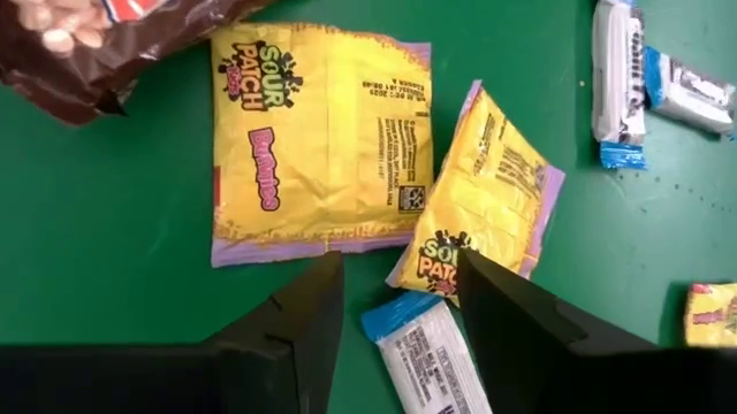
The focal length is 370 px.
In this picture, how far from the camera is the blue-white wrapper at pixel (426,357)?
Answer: Close to 5.2 inches.
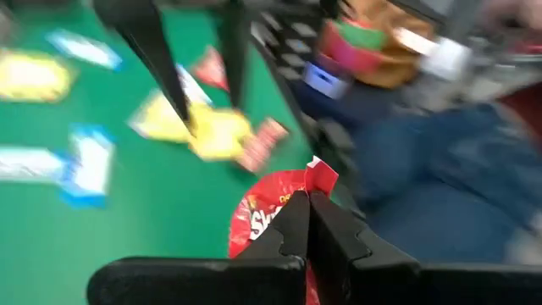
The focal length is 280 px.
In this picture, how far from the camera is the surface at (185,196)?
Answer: Close to 11.9 inches.
